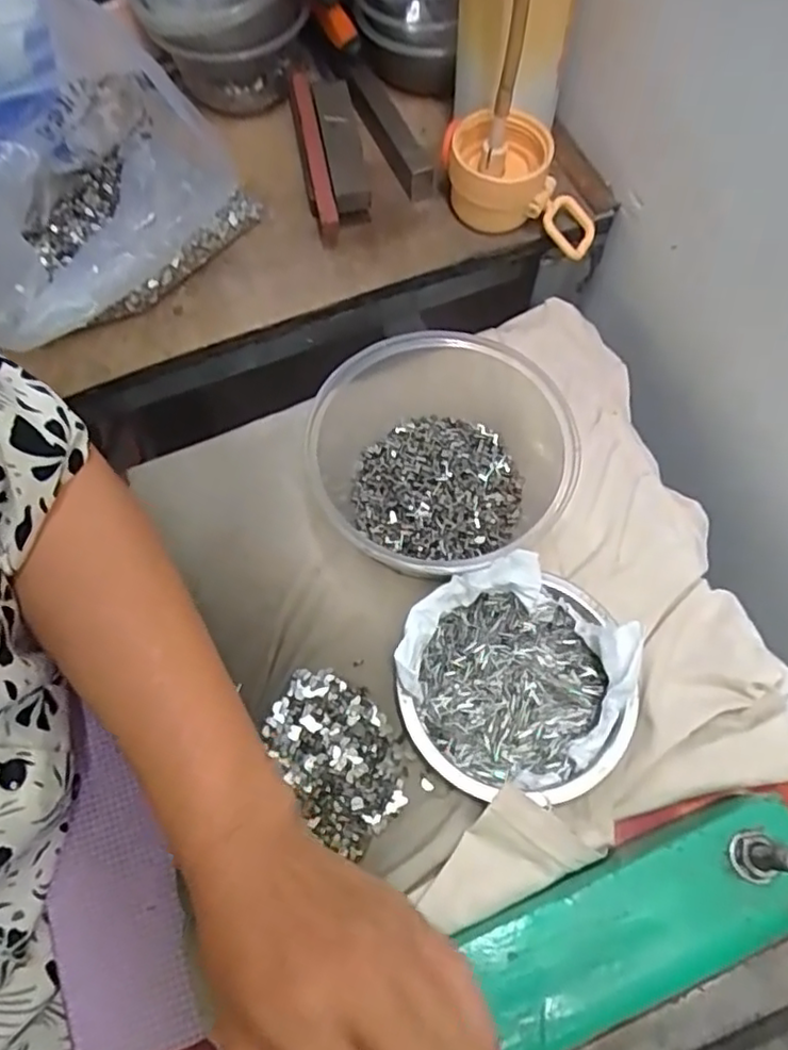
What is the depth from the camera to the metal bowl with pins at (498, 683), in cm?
35.4
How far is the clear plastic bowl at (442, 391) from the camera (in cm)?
38.6
